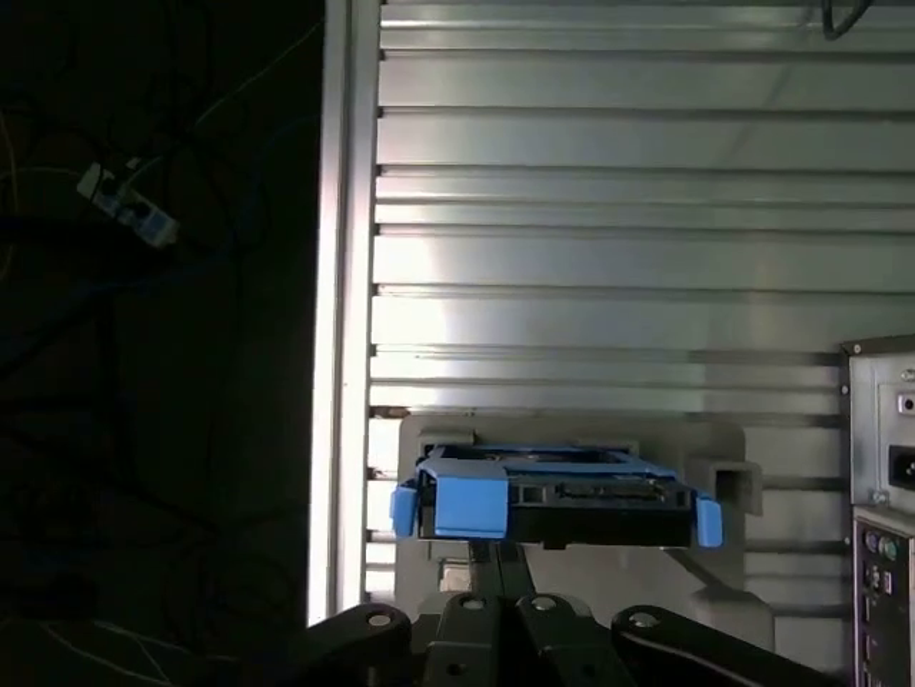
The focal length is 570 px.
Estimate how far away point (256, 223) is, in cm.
120.3
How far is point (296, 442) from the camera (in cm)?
118.3
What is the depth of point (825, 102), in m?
0.365
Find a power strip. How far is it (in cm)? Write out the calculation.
Pixel: (116, 199)
Endpoints: (83, 175), (175, 241)
Apparent size = √((175 - 83)² + (241 - 175)²) = 113 px
Real size ≈ 24.2 cm
Depth = focal length · real size / apparent size = 570 · 24.2 / 113 = 122.1 cm
